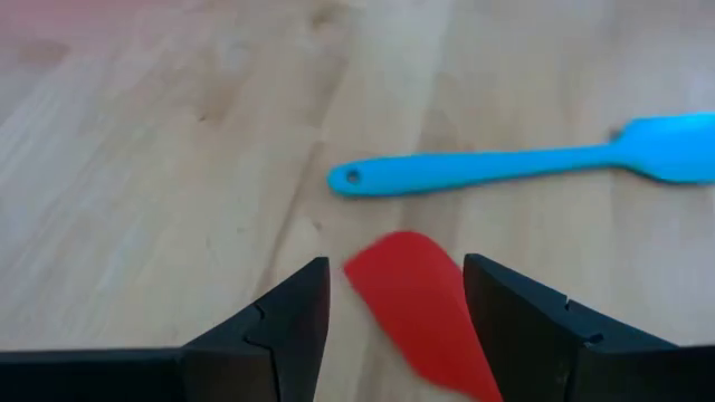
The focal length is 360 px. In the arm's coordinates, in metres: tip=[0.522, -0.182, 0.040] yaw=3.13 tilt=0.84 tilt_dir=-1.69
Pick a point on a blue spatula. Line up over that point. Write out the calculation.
Blue spatula: at (503, 168)
Spot straight below the gripper: (376, 295)
Error right in the image ≈ 0.058 m
Error up in the image ≈ 0.056 m
Image right, in the arm's axes = (cos(yaw), sin(yaw)) = (cos(3.13), sin(3.13)) = (-1.000, 0.012)
Image up, in the arm's axes = (-sin(yaw), cos(yaw)) = (-0.012, -1.000)
Move = error right × image right + error up × image up = 0.058 × (-1.000, 0.012) + 0.056 × (-0.012, -1.000) = (-0.059, -0.055) m
New position = tip + move = (0.522, -0.182) + (-0.059, -0.055) = (0.463, -0.237) m
Length of the move = √((-0.059)² + (-0.055)²) = 0.081 m
Lined up before the move (within 0.02 m)? 0.081 ≥ 0.02, so no
